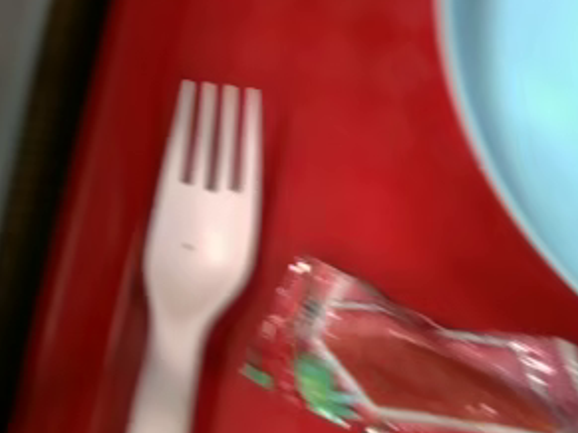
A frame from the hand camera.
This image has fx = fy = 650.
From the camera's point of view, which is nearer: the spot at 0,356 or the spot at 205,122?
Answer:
the spot at 0,356
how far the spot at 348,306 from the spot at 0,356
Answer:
80 mm
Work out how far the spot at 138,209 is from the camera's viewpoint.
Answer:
162 mm
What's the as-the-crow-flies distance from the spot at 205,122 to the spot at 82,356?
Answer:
65 mm
